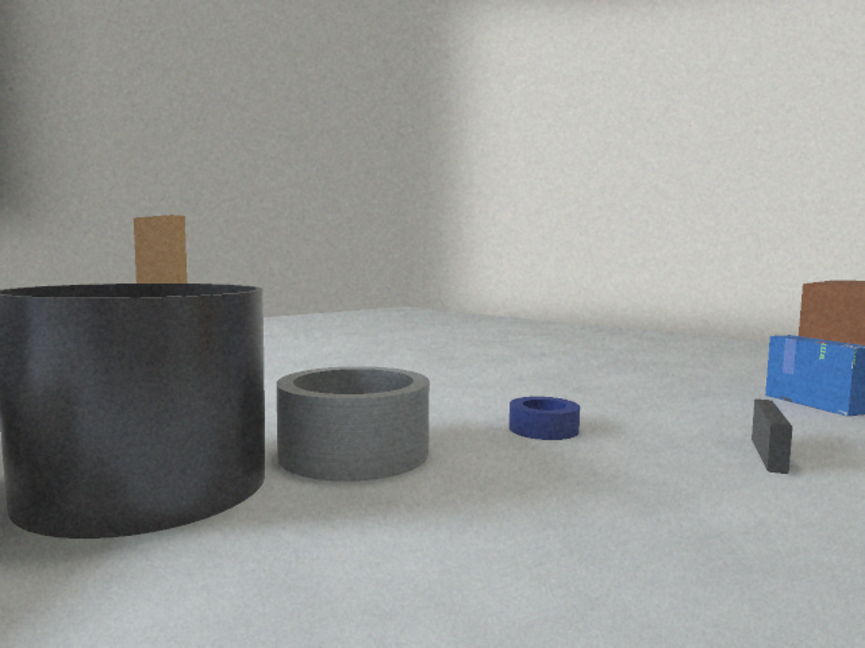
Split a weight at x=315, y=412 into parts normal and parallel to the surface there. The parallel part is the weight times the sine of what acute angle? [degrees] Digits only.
90
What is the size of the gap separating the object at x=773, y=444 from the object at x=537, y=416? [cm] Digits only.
11.6
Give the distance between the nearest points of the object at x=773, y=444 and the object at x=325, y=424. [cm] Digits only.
20.6
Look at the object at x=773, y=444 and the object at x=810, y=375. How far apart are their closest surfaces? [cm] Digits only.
12.5
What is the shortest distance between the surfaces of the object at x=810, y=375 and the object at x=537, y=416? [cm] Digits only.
23.1
